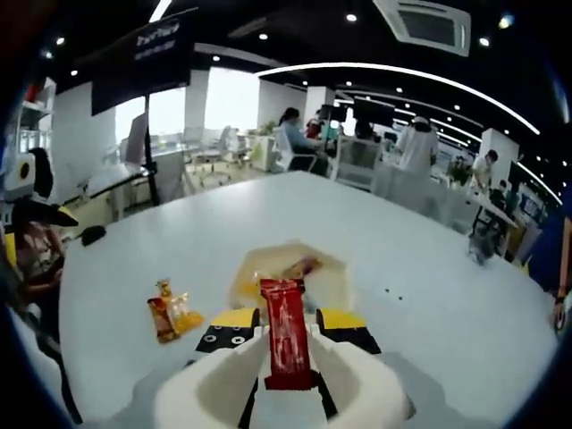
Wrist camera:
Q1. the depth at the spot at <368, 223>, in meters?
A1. 0.582 m

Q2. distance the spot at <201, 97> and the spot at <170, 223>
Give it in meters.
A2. 4.789 m

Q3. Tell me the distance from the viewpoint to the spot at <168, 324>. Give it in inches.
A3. 8.1 in

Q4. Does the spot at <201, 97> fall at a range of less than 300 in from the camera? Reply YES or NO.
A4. YES

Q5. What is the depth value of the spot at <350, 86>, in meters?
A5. 4.511 m

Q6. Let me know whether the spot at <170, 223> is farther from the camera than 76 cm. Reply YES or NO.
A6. NO

